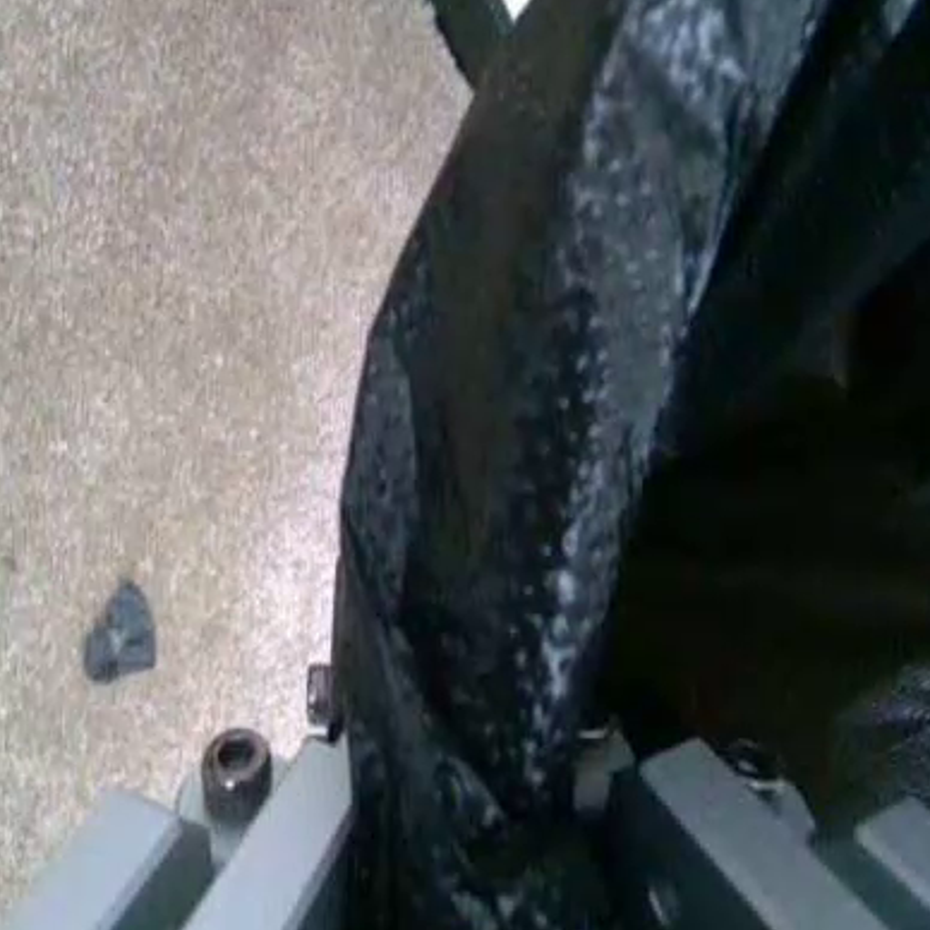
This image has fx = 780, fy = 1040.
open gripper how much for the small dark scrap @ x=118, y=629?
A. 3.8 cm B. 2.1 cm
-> A
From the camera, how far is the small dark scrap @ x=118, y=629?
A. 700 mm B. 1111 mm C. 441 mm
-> C
